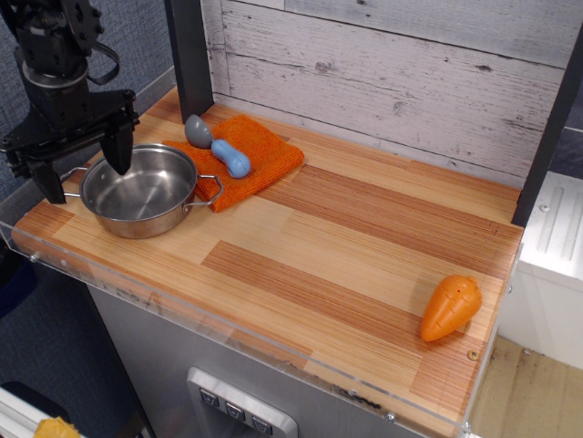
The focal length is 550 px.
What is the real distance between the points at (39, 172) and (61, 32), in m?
0.107
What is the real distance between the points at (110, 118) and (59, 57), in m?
0.083
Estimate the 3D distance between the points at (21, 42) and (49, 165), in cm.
8.9
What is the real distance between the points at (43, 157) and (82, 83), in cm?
6.4
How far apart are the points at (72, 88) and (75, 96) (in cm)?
0.7
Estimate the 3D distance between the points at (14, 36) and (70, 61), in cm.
3.6
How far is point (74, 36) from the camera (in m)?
0.338
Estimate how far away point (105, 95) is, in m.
0.417
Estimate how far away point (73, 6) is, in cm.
32.4
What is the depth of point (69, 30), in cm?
34.2
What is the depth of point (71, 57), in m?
0.351
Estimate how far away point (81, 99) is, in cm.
38.1
